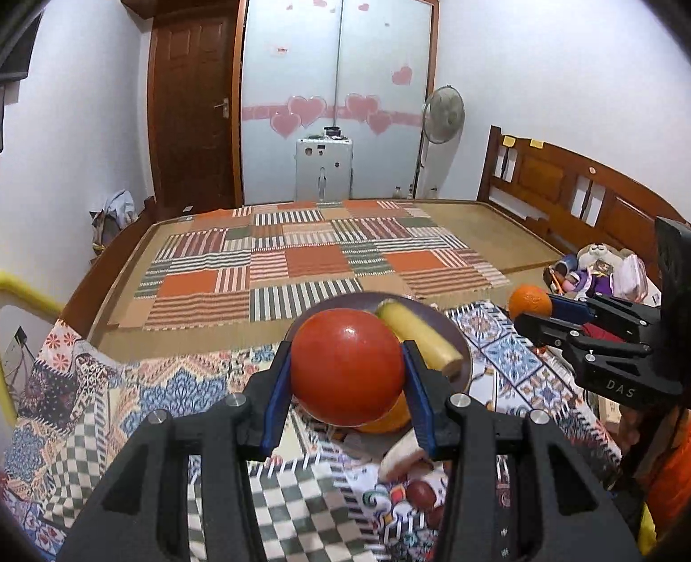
Compared with the tomato near column 348, row 368, the spot at pixel column 454, row 324 is farther from the lens by 21 cm.
Compared with the spot at pixel column 252, row 431, the spot at pixel column 448, row 354 is farther from the lens by 17 cm.
Compared with the spot at pixel column 253, row 491, the spot at pixel column 160, row 204 is farther from the lens by 207 cm.
Compared with the spot at pixel column 322, row 290, the spot at pixel column 211, row 65 is farther from the lens by 95 cm.
The 3D distance between the spot at pixel column 322, row 290 and the tomato near column 348, row 368 comes to 62 cm.
